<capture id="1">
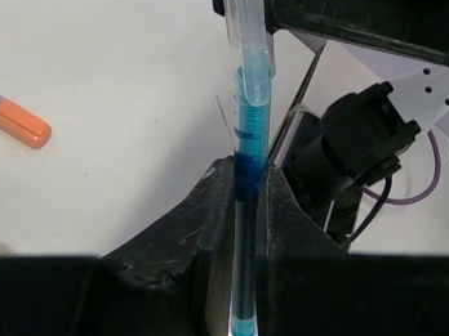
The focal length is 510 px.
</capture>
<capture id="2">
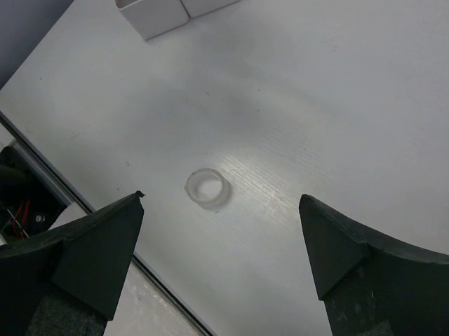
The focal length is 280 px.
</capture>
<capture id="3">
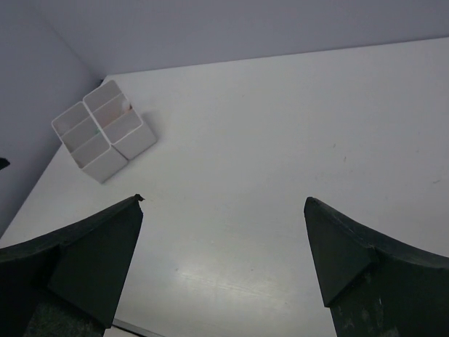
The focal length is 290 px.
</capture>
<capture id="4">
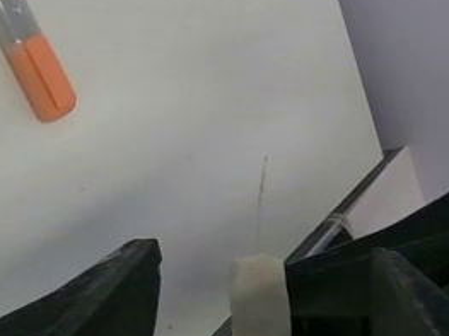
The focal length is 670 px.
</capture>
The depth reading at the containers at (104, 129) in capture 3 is 0.698 meters.
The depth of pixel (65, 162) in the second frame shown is 0.454 meters.
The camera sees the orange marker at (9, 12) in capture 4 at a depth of 0.362 meters.
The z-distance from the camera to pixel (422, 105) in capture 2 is 0.313 meters.
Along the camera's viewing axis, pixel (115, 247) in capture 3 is 0.120 meters out.
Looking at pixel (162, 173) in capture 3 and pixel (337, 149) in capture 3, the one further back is pixel (162, 173) in capture 3.
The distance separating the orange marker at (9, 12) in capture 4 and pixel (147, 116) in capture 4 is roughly 0.117 meters.
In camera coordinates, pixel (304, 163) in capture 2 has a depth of 0.334 meters.
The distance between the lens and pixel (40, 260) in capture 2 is 0.071 meters.
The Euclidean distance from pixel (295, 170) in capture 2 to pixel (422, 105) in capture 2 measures 0.162 meters.
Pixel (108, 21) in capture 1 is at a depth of 0.547 meters.
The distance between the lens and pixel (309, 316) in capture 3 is 0.417 meters.
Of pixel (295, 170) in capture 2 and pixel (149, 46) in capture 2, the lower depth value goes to pixel (295, 170) in capture 2.
